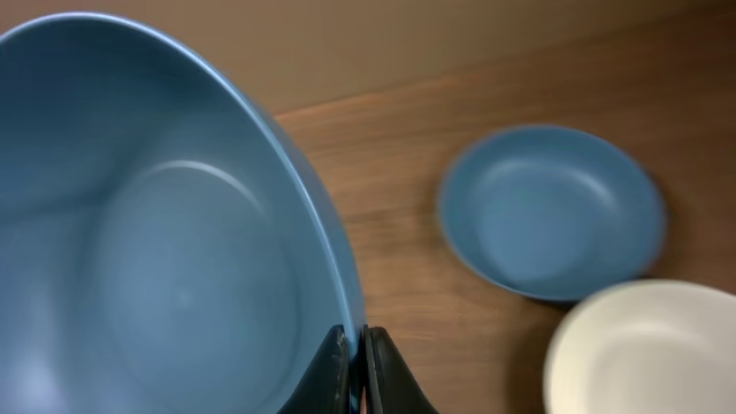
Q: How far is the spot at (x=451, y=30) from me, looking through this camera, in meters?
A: about 0.506 meters
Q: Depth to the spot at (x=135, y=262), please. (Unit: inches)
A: about 6.8 inches
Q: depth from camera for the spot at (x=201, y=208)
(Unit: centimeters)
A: about 16.1 centimeters
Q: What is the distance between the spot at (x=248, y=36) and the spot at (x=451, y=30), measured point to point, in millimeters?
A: about 272 millimeters
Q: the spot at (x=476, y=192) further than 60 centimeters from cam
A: no
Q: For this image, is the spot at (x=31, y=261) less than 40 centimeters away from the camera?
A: yes
